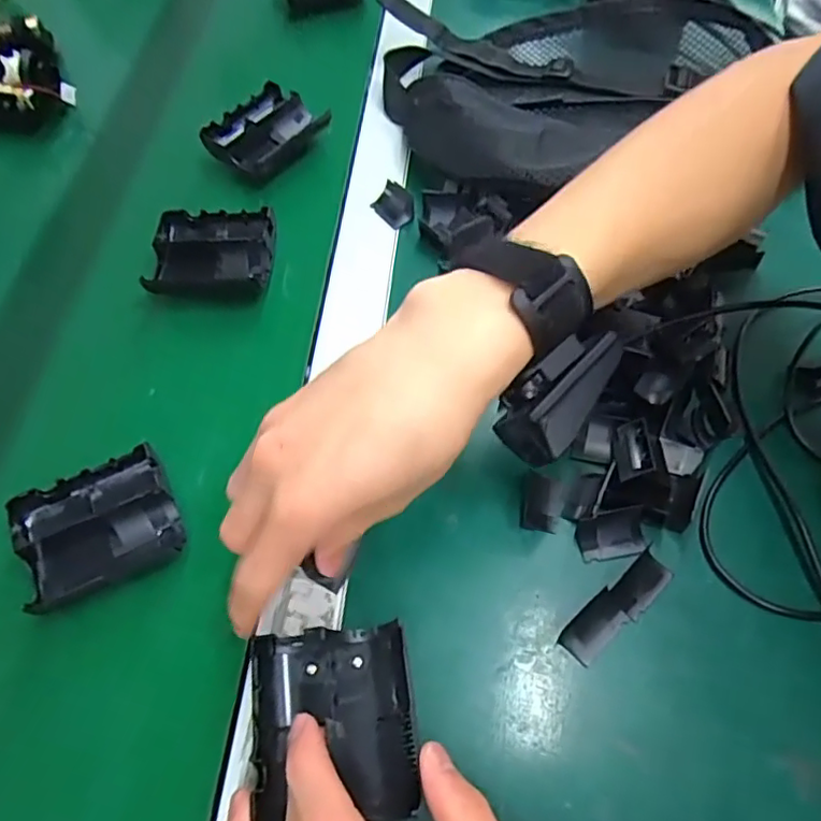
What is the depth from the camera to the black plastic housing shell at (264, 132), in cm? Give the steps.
Opposite edges: (214, 157), (300, 96)
Actual span parallel to the image plane ≈ 8.2 cm
Span in the image = √((300 - 214)² + (157 - 96)²) = 105 px
Focal length ≈ 640 px
Distance = focal length · actual span / span in the image = 640 · 8.2 / 105 = 50.0 cm
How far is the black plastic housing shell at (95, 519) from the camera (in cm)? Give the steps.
Opposite edges: (15, 555), (171, 491)
Actual span parallel to the image plane ≈ 8.8 cm
Span in the image = √((171 - 15)² + (555 - 491)²) = 169 px
Distance = focal length · actual span / span in the image = 640 · 8.8 / 169 = 33.3 cm
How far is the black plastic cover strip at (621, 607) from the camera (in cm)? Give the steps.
Opposite edges: (568, 652), (662, 564)
Actual span parallel to the image plane ≈ 6.1 cm
Span in the image = √((662 - 568)² + (652 - 564)²) = 129 px
Distance = focal length · actual span / span in the image = 640 · 6.1 / 129 = 30.3 cm
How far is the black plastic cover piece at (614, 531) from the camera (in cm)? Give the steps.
Opposite edges: (575, 541), (642, 529)
Actual span parallel to the image plane ≈ 3.4 cm
Span in the image = √((642 - 575)² + (541 - 529)²) = 68 px
Distance = focal length · actual span / span in the image = 640 · 3.4 / 68 = 32.0 cm
